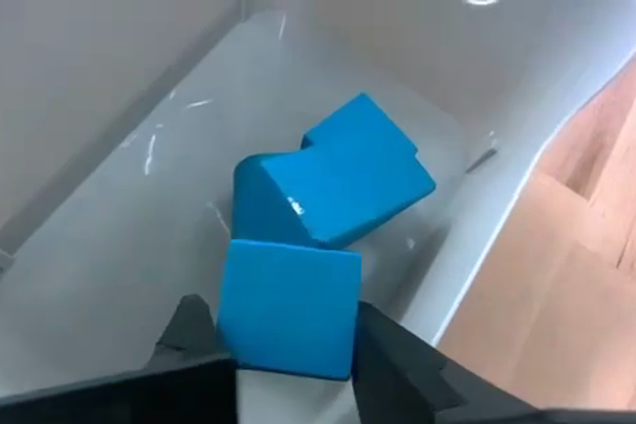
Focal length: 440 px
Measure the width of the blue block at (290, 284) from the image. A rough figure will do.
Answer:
3cm
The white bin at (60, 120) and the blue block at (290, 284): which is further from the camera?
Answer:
the white bin
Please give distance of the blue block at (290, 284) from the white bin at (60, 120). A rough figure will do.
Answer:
10cm
